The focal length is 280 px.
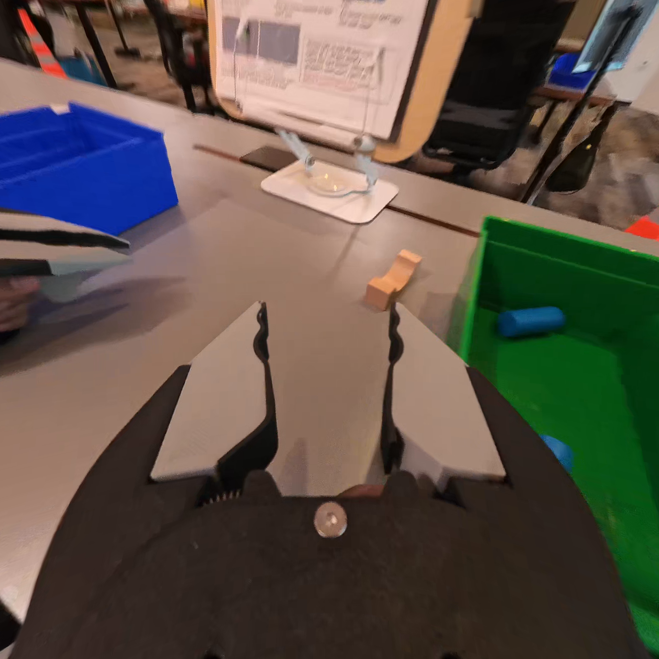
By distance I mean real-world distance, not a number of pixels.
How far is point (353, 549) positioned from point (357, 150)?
0.410m

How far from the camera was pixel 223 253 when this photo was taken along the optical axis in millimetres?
387

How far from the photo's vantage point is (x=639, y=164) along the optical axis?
2880 millimetres

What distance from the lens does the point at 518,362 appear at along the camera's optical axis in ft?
0.980

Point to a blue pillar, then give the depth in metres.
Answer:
(529,321), 0.300 metres

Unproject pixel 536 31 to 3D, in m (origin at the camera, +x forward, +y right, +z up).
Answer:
(1.183, 0.885, 1.274)

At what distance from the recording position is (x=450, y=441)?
68 mm

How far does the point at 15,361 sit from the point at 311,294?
30.0 centimetres

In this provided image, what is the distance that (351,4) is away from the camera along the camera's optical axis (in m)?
0.297

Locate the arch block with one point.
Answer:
[392, 280]

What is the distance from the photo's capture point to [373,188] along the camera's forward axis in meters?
0.529

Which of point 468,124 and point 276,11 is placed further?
point 468,124

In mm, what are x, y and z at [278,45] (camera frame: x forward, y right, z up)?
(347, -63, 356)

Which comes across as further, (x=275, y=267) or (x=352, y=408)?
(x=275, y=267)

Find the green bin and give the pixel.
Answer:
(477, 303)

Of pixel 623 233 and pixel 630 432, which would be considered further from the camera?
pixel 623 233

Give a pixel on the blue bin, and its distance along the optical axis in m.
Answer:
(107, 185), 0.353 m

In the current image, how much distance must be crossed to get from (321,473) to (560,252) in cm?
32.2

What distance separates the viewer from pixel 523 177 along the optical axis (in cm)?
248.7

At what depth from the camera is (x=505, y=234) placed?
0.976 feet

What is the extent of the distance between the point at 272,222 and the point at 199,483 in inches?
17.35
